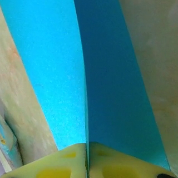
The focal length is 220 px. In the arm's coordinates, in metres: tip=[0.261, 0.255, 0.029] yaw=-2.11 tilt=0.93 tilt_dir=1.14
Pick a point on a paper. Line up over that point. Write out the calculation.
Paper: pixel (36, 45)
Spot straight below the gripper: (114, 133)
Gap right in the picture ≈ -0.056 m
Gap up in the picture ≈ 0.028 m
Picture right, in the arm's axes = (cos(yaw), sin(yaw)) = (cos(-2.11), sin(-2.11)) = (-0.513, -0.858)
Picture up, in the arm's axes = (-sin(yaw), cos(yaw)) = (0.858, -0.513)
Move = gap right × picture right + gap up × picture up = -0.056 × (-0.513, -0.858) + 0.028 × (0.858, -0.513) = (0.053, 0.034) m
Target = tip + move = (0.261, 0.255) + (0.053, 0.034) = (0.314, 0.289) m
Length of the move = √(0.053² + 0.034²) = 0.063 m
Lined up before moving (within 0.02 m)? 0.063 ≥ 0.02, so no
